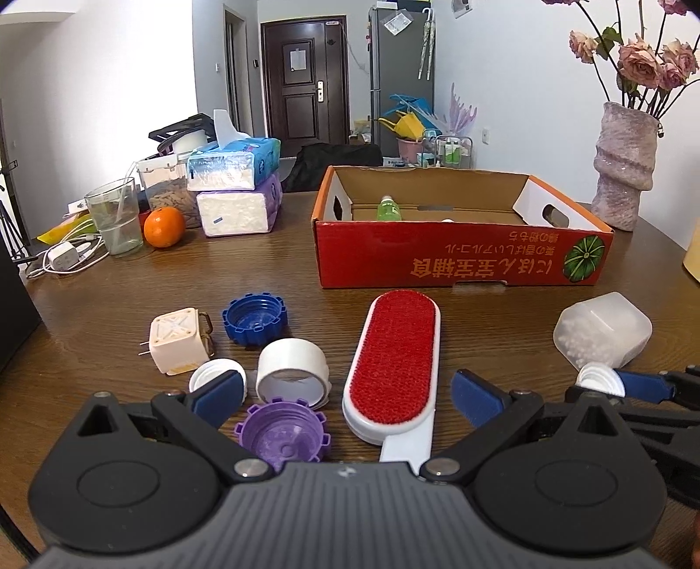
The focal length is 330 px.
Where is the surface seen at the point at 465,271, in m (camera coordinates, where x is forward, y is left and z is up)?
(0.308, -0.115, 0.021)

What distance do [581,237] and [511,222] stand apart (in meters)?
0.196

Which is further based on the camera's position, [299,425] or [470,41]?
[470,41]

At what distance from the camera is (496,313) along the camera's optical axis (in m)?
0.284

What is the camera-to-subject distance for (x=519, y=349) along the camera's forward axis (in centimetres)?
24.4

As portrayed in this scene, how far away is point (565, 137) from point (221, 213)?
4.017ft

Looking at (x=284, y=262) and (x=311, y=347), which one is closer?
(x=311, y=347)

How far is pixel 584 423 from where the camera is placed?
7.4 centimetres

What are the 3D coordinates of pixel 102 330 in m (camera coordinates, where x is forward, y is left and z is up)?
(0.276, 0.263, -0.041)

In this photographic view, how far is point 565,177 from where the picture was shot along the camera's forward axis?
992mm

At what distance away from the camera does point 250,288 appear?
331 mm

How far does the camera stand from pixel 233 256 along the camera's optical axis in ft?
1.287

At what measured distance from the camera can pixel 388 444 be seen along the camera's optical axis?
0.159m

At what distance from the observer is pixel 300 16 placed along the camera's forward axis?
3.290 m

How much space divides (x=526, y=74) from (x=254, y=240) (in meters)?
1.466

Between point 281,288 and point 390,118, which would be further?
point 390,118

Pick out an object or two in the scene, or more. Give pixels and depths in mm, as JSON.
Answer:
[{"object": "orange", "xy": [163, 228], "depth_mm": 405}, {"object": "purple cap", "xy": [282, 433], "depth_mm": 171}, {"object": "green bottle", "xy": [389, 210], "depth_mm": 417}, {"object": "beige plug adapter", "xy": [176, 339], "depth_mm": 219}, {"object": "blue cap", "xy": [253, 317], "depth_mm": 281}]

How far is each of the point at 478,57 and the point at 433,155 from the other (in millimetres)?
765
